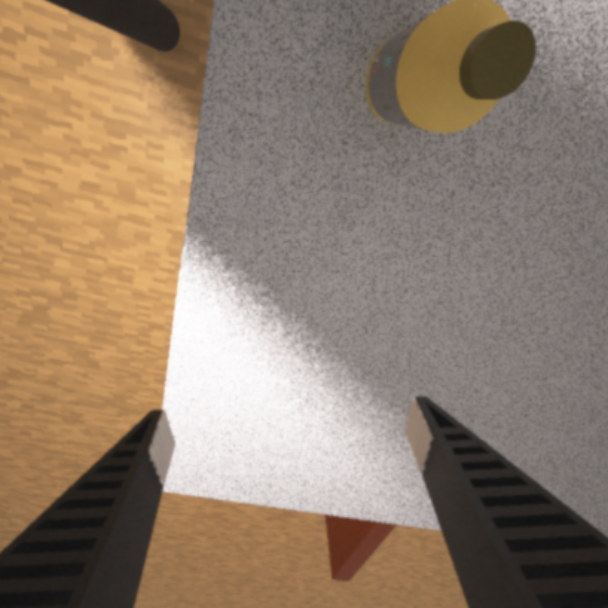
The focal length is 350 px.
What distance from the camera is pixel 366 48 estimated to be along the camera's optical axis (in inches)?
12.23

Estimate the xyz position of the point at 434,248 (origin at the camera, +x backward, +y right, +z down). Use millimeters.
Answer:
(-399, 144, -59)

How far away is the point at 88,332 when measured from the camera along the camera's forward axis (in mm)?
1298

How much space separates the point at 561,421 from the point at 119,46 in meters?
1.25

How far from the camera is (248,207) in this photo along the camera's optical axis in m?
0.36

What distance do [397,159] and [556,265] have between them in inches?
9.06

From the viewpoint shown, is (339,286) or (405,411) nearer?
(339,286)

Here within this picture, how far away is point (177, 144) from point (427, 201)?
88.5 cm

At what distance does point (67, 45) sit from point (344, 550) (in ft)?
6.79

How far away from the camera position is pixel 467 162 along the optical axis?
0.36 meters

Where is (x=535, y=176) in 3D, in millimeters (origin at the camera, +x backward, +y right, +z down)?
(-369, 230, -125)

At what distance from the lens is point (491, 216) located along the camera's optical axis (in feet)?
1.26

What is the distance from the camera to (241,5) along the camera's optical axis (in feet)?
0.96

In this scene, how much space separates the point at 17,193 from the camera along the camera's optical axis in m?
1.05

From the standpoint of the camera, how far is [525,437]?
56.4 centimetres
